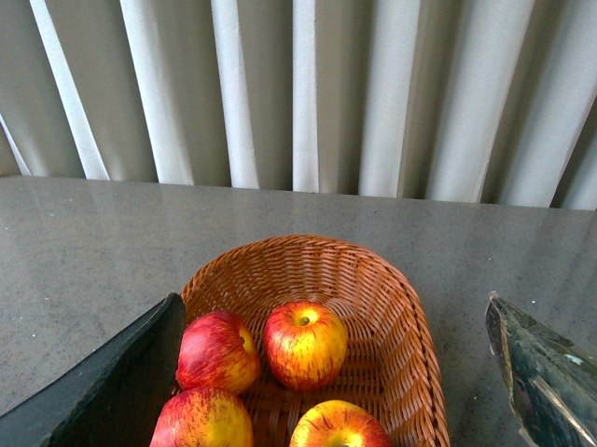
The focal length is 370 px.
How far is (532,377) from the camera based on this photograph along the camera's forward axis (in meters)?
0.080

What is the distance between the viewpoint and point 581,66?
0.518 metres

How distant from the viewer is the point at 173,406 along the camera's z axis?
0.775 feet

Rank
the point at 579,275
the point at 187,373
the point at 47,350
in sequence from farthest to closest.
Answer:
the point at 579,275 → the point at 47,350 → the point at 187,373

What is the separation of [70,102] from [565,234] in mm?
859

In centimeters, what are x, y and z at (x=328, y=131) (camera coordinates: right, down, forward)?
(5.1, -16.2, 61.6)

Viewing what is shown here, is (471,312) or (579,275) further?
(579,275)

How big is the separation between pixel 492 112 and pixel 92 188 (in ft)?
2.368

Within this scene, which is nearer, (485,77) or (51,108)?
(485,77)

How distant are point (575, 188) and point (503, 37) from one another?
0.313 meters

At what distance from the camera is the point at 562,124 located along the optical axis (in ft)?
1.859

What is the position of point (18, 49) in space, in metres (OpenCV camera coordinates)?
(-0.483, -0.311, 0.638)

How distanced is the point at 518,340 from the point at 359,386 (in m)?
0.266

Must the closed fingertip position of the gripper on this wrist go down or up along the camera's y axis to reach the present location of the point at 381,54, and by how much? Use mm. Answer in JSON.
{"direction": "up", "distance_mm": 279}

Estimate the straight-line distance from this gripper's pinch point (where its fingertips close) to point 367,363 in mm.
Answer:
272

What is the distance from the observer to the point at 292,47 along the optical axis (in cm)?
58.9

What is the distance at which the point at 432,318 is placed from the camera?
0.423 meters

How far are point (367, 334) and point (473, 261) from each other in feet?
0.760

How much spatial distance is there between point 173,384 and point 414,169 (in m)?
0.526

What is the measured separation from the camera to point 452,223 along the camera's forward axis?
603 mm

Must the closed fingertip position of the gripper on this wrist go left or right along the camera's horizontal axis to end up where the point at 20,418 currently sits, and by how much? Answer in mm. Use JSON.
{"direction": "left", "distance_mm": 53}

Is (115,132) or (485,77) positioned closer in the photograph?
(485,77)

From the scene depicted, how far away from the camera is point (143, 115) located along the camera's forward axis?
2.327ft

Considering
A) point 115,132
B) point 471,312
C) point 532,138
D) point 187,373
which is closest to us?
point 187,373

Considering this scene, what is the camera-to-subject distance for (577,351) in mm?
75

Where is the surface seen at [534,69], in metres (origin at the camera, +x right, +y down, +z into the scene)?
(0.359, -0.243, 0.560)

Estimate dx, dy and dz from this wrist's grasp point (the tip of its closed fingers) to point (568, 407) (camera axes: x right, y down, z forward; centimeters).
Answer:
(4.3, 1.3, -3.1)
